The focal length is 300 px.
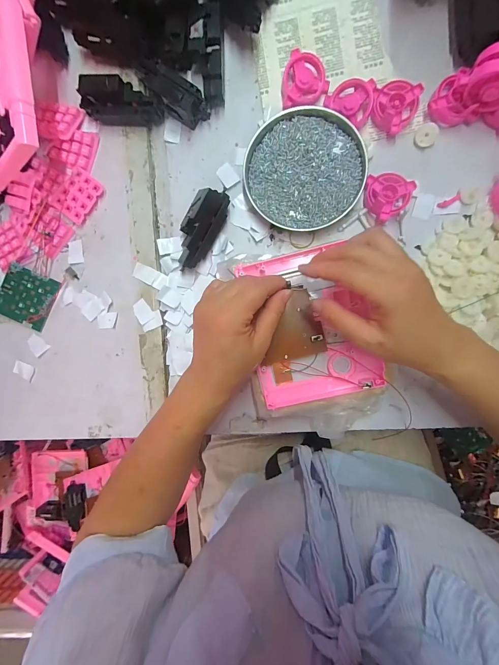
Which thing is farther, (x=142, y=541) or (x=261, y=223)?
(x=261, y=223)

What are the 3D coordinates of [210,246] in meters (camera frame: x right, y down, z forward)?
(-0.048, -0.106, 0.363)

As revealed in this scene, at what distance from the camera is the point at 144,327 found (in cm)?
37.5

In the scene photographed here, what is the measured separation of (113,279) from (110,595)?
0.320m

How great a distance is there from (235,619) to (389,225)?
38.9 centimetres

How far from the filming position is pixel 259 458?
426 mm

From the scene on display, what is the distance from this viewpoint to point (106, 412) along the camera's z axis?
15.39 inches

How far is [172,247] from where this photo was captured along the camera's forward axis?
1.209ft

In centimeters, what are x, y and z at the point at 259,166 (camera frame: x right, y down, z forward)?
(1.2, -19.9, 35.4)

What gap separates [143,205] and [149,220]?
0.021 meters

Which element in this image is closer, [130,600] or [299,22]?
[130,600]

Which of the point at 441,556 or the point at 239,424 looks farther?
the point at 239,424

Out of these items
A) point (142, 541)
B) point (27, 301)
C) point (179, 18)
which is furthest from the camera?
point (27, 301)

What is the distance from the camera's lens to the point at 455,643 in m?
0.178

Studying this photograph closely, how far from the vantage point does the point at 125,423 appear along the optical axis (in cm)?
38.5

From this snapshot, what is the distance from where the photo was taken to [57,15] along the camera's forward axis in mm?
376

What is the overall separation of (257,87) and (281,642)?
0.528 meters

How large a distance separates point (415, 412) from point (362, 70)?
40.9 centimetres

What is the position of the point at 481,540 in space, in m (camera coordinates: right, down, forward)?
(0.180, 0.162, 0.229)

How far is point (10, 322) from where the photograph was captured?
404mm

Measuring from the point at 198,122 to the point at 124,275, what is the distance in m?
0.214

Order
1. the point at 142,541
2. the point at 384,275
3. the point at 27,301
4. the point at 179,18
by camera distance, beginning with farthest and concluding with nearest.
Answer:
the point at 27,301 > the point at 179,18 > the point at 142,541 > the point at 384,275

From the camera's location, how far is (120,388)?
389 mm
